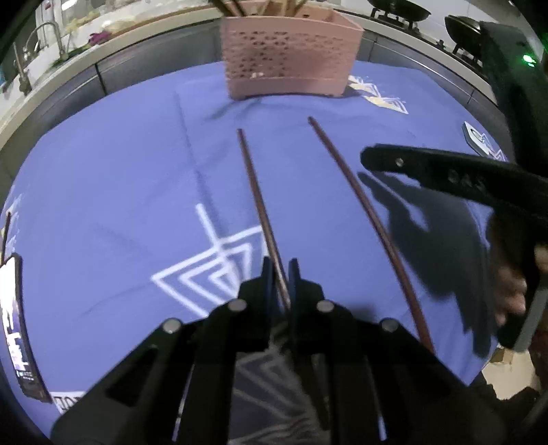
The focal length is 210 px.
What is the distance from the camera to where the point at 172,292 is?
0.11m

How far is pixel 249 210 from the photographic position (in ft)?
0.48

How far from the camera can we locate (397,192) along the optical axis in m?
0.17

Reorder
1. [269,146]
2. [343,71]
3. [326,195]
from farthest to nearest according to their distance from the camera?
[343,71] > [269,146] > [326,195]

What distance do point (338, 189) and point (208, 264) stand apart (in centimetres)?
11.0

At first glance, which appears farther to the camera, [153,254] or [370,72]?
[370,72]

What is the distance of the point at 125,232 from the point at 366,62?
0.58 metres

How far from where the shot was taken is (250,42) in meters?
0.16

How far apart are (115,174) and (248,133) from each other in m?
0.13

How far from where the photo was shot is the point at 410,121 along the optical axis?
24.0 cm

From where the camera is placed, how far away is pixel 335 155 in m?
0.18

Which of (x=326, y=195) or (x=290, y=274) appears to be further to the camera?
(x=326, y=195)

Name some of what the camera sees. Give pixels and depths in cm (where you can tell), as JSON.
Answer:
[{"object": "phone", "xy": [15, 328]}, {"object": "sink tap", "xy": [60, 42]}, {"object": "pink perforated utensil holder", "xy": [289, 58], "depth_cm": 18.3}]

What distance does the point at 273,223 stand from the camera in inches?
5.57

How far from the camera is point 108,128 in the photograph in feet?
0.62

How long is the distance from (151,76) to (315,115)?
533 millimetres

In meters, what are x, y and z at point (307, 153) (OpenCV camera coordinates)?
(0.026, -0.056, 0.178)

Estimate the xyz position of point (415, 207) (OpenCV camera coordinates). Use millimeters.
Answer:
(124, -9, 161)
